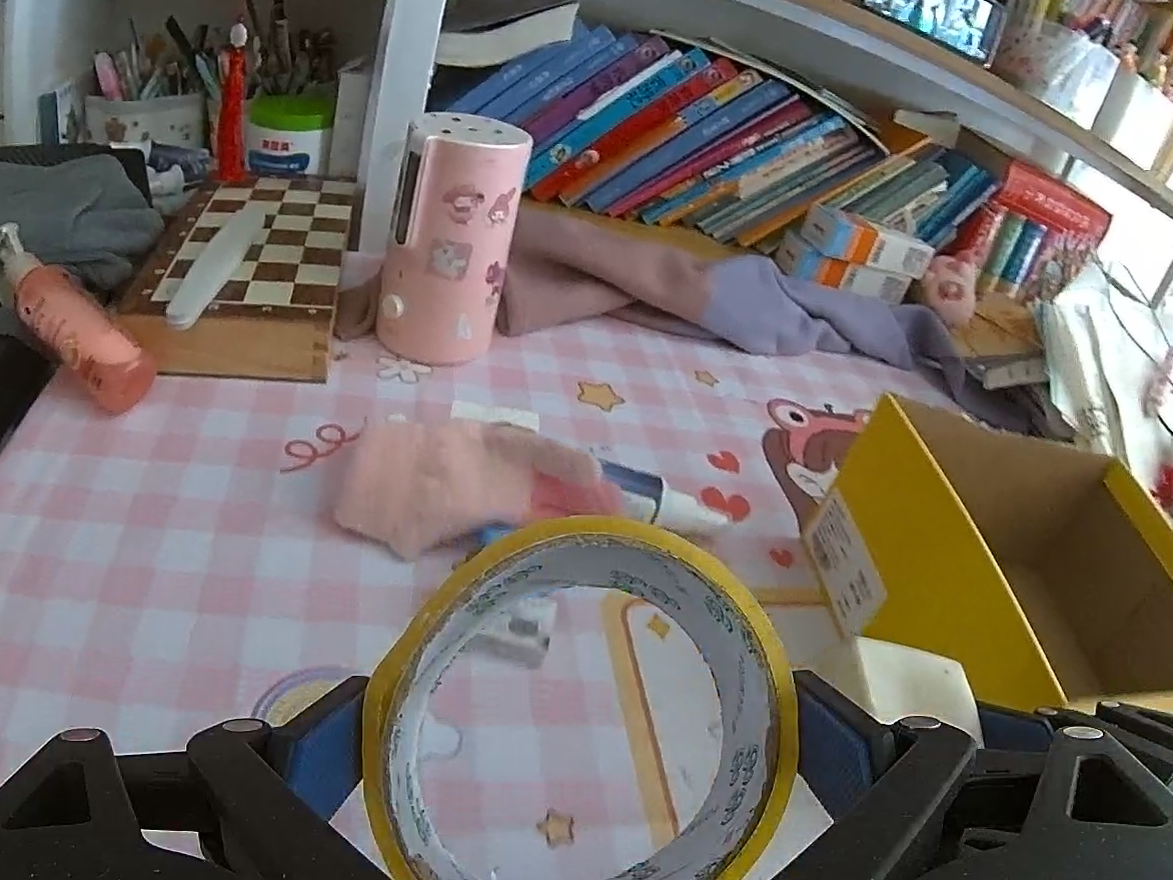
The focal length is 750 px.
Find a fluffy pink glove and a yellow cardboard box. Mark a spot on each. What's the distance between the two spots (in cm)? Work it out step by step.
Fluffy pink glove: pixel (417, 488), depth ~ 36.2 cm
Yellow cardboard box: pixel (1023, 561), depth ~ 50.5 cm
Gap in the image plane ~ 42.2 cm
Depth gap = 50.5 - 36.2 = 14.3 cm
Total distance = sqrt(gap in the image plane**2 + depth gap**2) = sqrt(42.2**2 + 14.3**2) = 44.6 cm
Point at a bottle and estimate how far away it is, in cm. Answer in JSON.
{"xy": [50, 302], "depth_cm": 35.2}
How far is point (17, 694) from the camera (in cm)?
24.6
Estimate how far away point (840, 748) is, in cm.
11.1
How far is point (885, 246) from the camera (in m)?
0.69
